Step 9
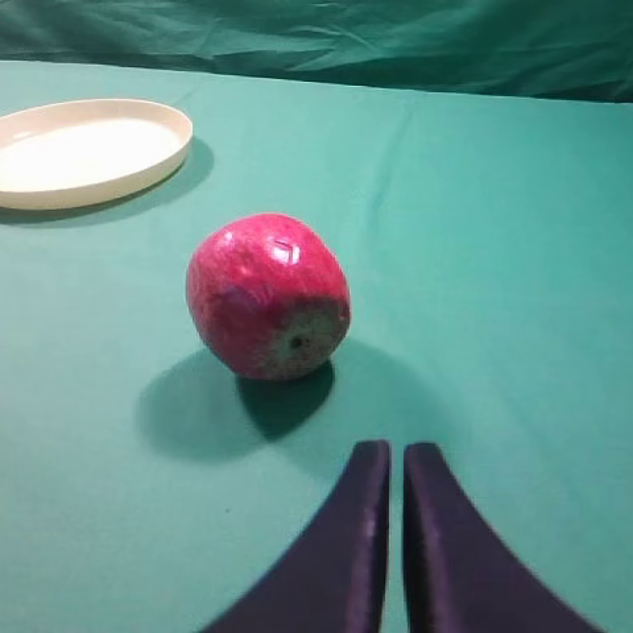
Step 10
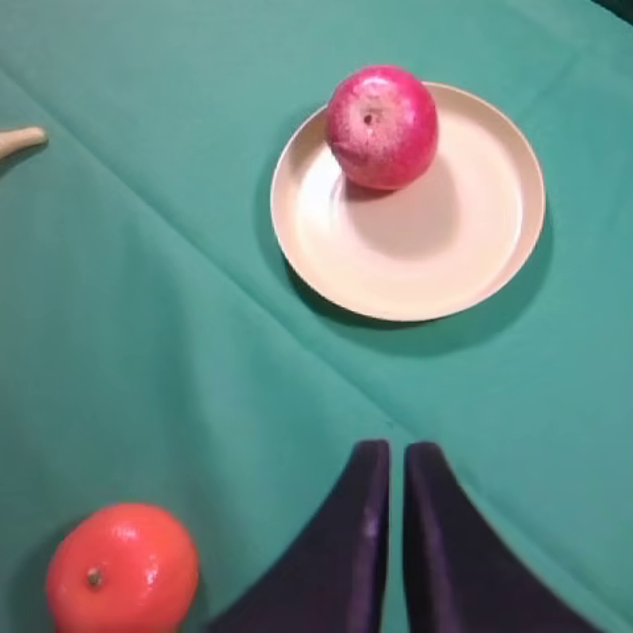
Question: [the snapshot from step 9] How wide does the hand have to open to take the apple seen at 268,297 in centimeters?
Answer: About 7.2 centimeters

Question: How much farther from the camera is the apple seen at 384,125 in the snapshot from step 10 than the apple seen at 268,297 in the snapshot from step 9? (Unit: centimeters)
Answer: 11.2 centimeters

